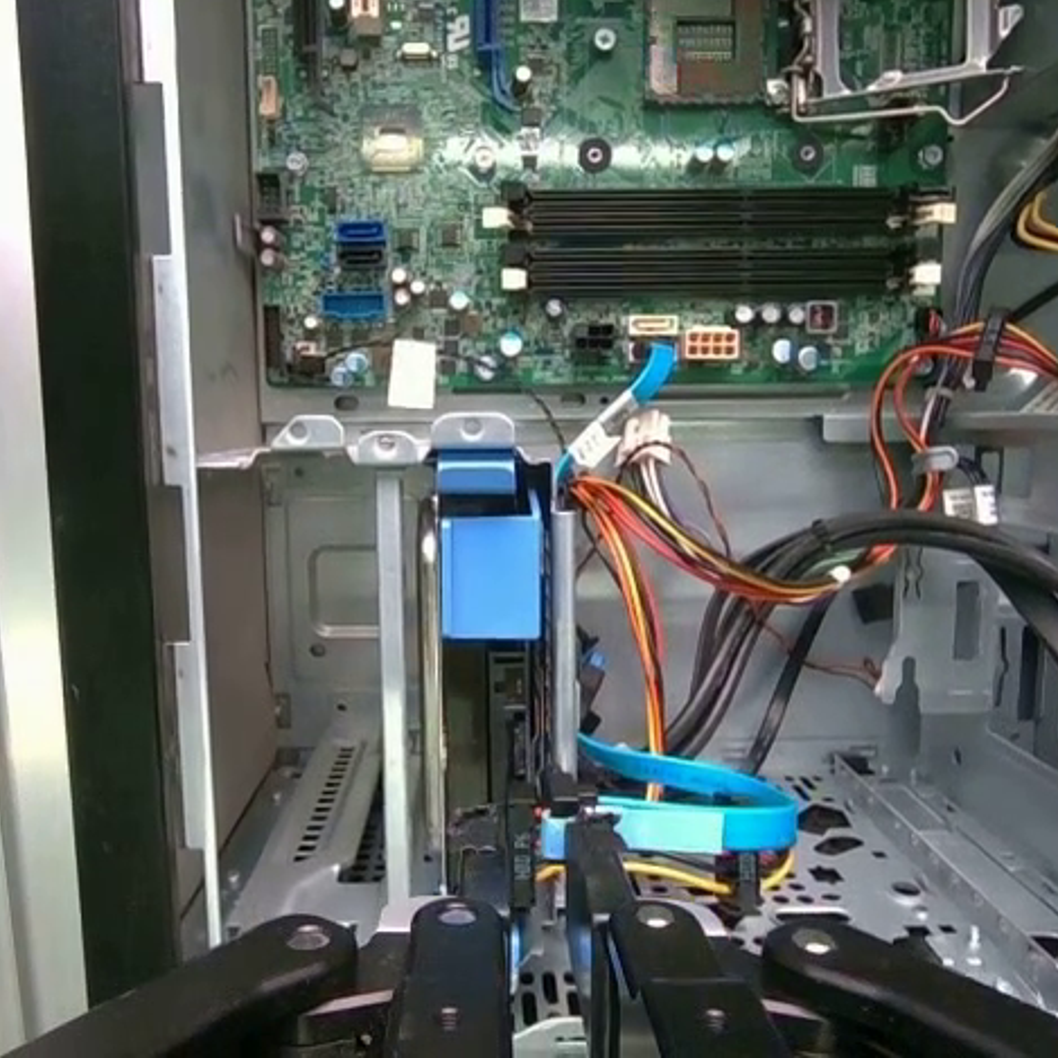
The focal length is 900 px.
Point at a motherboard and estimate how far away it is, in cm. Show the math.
Location: (535, 177)
Endpoints: (258, 182), (944, 182)
Span in the image = 944 - 258 = 686 px
Physical span ≈ 25.0 cm
Depth = focal length × physical span / span in the image = 900 × 25.0 / 686 = 32.8 cm
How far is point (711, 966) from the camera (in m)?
0.100
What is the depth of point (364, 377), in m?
0.333
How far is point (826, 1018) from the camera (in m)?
0.101
